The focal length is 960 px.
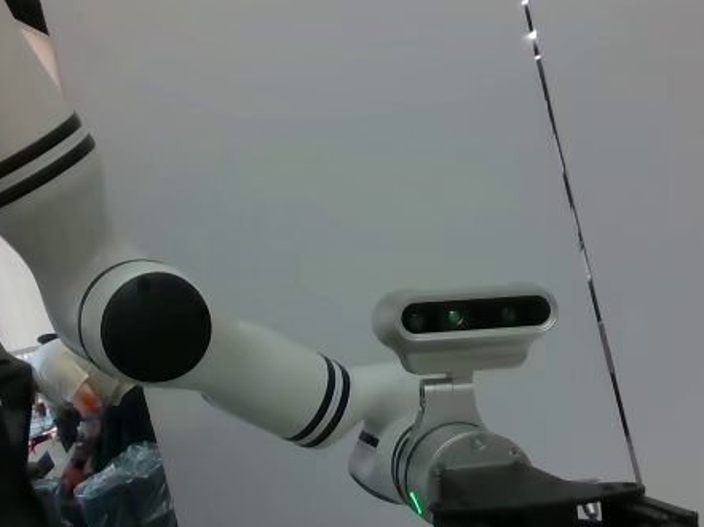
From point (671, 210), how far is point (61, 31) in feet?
1.821

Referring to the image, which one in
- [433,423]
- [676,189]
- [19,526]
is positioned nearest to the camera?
[433,423]

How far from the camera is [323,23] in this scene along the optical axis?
0.847 m

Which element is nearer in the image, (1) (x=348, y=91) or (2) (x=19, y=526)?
(1) (x=348, y=91)

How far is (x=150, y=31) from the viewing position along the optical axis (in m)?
0.870

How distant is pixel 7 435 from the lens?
258.0 centimetres

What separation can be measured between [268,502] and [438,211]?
307 millimetres

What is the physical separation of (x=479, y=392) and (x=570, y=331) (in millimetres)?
96

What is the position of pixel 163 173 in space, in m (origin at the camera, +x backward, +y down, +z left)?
(-0.879, -0.081, 0.170)

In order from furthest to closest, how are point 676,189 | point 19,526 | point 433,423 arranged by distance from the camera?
point 19,526 → point 676,189 → point 433,423

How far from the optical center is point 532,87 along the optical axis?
824mm

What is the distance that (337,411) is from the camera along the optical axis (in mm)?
615

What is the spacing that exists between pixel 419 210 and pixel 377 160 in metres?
0.057

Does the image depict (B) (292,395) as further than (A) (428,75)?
No

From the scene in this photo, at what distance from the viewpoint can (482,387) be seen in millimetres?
857

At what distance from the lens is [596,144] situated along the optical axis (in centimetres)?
82.2

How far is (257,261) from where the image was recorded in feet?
2.860

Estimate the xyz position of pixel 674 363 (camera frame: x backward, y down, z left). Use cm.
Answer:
(-82.9, 8.6, -27.6)

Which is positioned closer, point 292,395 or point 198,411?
point 292,395

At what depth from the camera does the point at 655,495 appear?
838 millimetres

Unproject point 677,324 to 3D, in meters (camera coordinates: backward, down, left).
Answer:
(-0.825, 0.053, -0.277)

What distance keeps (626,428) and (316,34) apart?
1.431 ft

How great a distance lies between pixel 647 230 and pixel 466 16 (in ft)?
0.774
